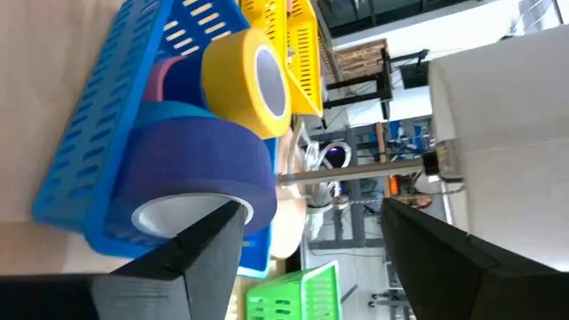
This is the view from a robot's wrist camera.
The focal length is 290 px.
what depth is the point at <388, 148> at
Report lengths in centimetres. 284.8 cm.
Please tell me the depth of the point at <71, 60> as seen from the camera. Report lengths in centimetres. 13.1 cm.
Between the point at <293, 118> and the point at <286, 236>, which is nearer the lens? The point at <286, 236>.
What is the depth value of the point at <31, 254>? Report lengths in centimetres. 10.8 cm.
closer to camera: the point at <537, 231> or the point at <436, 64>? The point at <537, 231>.
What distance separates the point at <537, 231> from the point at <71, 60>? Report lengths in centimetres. 24.1 cm.
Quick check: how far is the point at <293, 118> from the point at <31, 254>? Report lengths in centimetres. 28.3 cm.
